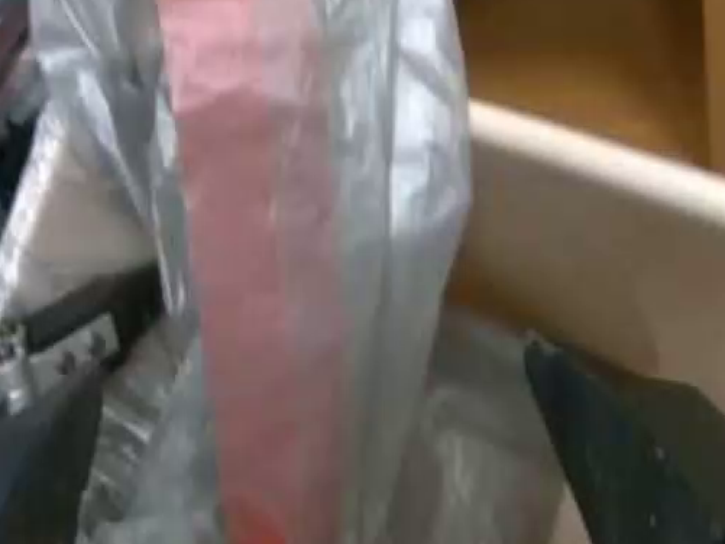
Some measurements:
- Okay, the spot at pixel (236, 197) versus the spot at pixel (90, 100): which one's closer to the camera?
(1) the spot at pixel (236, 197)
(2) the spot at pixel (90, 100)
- (1)
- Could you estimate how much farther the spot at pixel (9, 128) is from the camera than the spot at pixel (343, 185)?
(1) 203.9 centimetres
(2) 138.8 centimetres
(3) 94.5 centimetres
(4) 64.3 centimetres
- (4)
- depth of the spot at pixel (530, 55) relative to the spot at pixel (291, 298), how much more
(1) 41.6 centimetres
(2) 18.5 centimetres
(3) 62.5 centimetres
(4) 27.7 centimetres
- (1)
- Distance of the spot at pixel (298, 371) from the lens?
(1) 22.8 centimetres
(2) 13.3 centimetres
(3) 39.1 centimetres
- (2)
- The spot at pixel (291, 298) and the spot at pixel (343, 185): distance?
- 1.8 centimetres
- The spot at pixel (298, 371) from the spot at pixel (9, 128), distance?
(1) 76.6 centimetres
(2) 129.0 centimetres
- (1)
